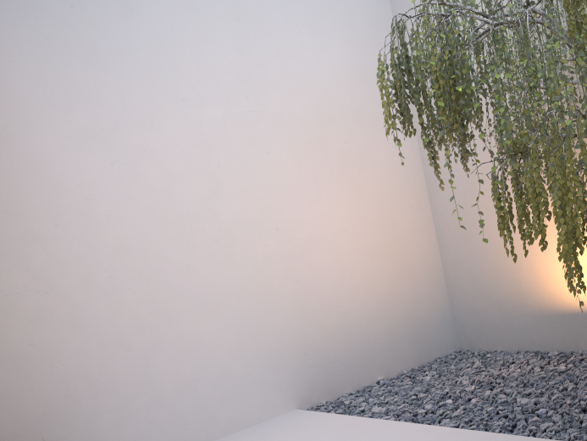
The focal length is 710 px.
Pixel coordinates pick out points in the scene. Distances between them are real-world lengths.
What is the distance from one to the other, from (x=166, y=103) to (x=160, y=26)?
0.46m

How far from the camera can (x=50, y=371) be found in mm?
4427

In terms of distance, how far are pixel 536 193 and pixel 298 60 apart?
9.78 feet

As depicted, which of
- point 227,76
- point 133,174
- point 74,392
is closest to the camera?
point 74,392

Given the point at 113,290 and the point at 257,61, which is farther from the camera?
the point at 257,61

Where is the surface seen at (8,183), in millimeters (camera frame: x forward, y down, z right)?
(4482, -166, -1403)

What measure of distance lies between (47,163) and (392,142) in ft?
7.48

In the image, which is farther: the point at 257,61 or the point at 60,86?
the point at 257,61

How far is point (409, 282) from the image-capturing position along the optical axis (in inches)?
220

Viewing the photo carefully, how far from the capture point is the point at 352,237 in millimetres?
5405

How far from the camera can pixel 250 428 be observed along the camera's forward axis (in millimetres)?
4821

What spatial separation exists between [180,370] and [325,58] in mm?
2361

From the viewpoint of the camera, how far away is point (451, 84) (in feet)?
10.4

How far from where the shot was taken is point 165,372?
4686 mm

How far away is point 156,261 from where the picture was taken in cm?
476

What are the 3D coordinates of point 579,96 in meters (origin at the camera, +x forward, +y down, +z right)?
(3.98, -0.75, 1.59)

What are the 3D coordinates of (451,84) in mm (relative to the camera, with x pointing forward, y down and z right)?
(3160, -604, 653)

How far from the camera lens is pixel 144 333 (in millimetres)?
4665

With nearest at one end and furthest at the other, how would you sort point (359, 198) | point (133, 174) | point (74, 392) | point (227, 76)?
point (74, 392) → point (133, 174) → point (227, 76) → point (359, 198)

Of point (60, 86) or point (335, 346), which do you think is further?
point (335, 346)

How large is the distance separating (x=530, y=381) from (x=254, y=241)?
6.72ft

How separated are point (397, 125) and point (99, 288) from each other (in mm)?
2404

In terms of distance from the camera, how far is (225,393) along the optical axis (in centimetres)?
483
